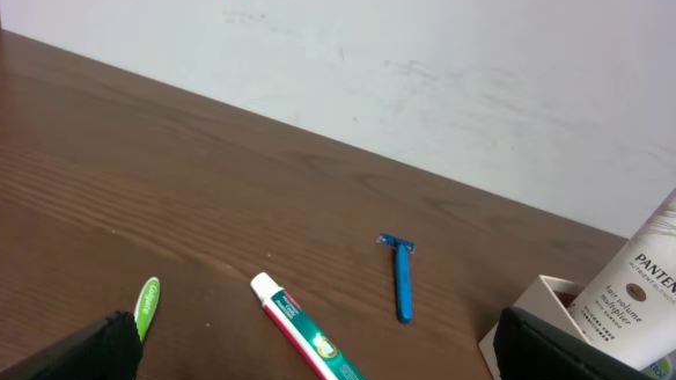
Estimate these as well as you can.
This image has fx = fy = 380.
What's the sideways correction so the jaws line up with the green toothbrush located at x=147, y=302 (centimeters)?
Left by 11.2 centimeters
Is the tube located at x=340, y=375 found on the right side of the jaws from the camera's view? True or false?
True
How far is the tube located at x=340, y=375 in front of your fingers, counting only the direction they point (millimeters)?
103 millimeters
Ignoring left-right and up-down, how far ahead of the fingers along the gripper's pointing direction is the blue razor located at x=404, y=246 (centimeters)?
27.0 centimeters
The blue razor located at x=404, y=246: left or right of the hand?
Right
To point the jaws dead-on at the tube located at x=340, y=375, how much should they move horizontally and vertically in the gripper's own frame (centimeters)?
Right by 2.2 centimeters, down by 14.9 centimeters
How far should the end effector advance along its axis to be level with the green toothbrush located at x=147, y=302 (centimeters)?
13.1 centimeters
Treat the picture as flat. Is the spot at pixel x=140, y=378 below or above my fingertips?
Below
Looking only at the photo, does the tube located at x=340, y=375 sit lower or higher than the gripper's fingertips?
Lower
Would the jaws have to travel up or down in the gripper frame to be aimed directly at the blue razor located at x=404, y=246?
Down
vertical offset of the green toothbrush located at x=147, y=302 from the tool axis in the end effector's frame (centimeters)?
Down by 11.0 centimeters
